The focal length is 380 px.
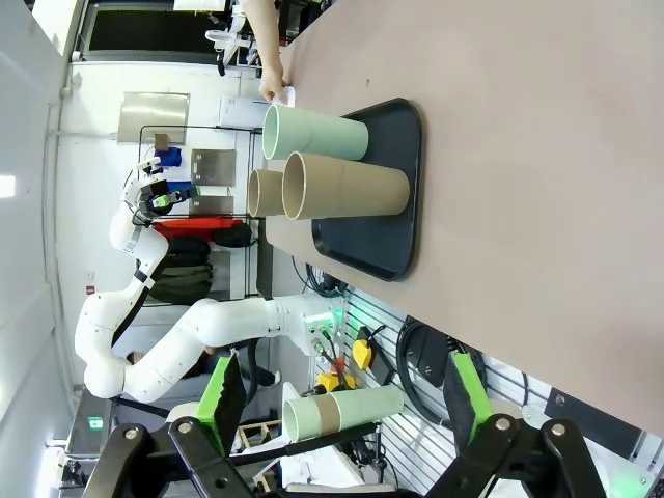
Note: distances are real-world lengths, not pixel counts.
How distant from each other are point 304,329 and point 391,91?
0.67 m

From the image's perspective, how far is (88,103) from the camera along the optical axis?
3445 mm

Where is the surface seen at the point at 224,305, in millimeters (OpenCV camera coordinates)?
(-275, 118, 923)

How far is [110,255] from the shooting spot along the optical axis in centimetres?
388.1

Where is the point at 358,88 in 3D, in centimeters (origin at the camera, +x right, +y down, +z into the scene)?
(4.5, -30.2, 61.9)

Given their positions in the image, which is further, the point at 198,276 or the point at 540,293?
the point at 198,276

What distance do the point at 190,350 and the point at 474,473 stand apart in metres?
0.94

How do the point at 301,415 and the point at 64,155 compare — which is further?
the point at 64,155

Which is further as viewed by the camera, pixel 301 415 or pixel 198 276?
pixel 198 276

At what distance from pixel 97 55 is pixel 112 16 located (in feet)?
1.79

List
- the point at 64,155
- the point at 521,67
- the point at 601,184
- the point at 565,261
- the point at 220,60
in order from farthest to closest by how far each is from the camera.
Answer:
the point at 64,155 → the point at 220,60 → the point at 521,67 → the point at 565,261 → the point at 601,184

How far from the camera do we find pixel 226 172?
417.0 cm

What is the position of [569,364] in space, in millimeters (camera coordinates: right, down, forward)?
(217, 97, 290)

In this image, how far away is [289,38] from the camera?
9.369 ft

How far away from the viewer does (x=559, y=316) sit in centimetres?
30.2

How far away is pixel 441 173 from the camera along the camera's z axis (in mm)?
446

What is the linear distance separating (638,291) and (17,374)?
12.176 ft

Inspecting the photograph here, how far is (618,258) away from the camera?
9.75 inches

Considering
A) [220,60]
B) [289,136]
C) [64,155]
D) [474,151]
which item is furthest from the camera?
[64,155]

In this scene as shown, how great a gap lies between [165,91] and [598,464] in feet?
15.39

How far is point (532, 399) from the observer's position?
47.2 cm

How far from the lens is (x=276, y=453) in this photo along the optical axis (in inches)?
24.59

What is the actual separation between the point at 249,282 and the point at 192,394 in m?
1.57
